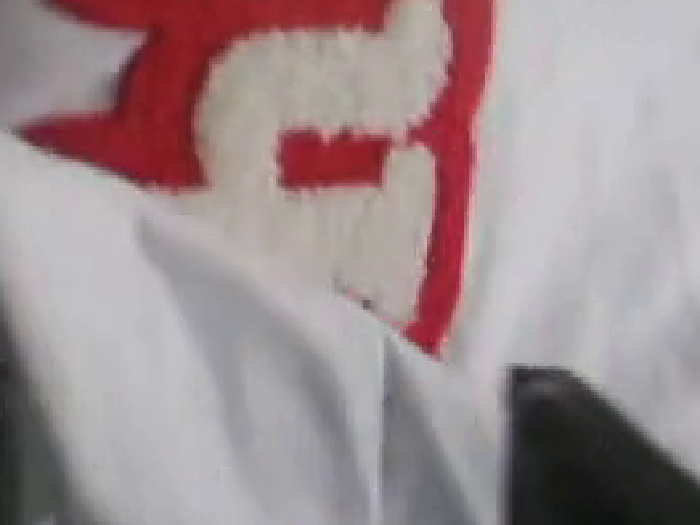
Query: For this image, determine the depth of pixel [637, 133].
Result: Approximately 304 mm.
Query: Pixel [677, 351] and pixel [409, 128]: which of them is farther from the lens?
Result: pixel [677, 351]
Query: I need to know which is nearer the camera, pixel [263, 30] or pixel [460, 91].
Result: Pixel [263, 30] is in front.
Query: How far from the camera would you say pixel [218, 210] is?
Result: Its depth is about 222 mm.
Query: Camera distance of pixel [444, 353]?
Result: Maybe 264 mm.
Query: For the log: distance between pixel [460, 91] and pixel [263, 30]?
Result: It's about 53 mm.
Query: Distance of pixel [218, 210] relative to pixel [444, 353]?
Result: Estimated: 65 mm.
